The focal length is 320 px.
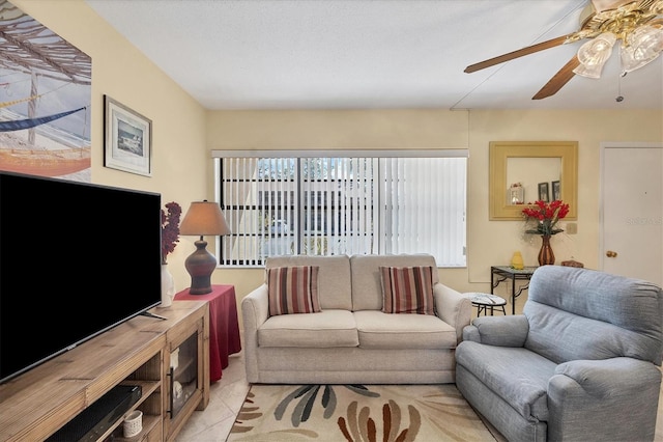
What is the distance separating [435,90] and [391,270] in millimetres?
1790

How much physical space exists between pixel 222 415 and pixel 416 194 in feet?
9.23

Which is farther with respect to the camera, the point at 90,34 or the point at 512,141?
the point at 512,141

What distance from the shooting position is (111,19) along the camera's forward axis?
199cm

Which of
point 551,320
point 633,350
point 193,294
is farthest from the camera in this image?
point 193,294

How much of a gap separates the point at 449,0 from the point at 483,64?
1.41 feet

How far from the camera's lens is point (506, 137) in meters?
3.59

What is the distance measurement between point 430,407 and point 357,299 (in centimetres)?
104

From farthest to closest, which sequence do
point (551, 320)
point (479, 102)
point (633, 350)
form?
1. point (479, 102)
2. point (551, 320)
3. point (633, 350)

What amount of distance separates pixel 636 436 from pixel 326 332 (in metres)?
1.76

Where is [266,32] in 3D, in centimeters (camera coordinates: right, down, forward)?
(-43, -125, 211)

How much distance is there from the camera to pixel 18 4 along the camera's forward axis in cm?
145

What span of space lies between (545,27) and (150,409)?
321 centimetres

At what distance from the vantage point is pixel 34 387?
1067mm

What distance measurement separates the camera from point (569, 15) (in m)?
1.92

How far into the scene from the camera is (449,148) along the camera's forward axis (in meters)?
3.59

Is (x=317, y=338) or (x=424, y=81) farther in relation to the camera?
(x=424, y=81)

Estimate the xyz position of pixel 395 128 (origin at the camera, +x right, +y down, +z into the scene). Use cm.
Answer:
(73, -106, 361)

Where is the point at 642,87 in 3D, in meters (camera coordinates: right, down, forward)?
(2.94, -1.26, 2.98)

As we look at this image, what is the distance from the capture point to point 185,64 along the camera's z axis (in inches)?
101

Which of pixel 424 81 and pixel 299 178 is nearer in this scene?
pixel 424 81

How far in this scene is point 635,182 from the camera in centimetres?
353

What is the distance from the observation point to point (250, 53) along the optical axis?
7.76ft
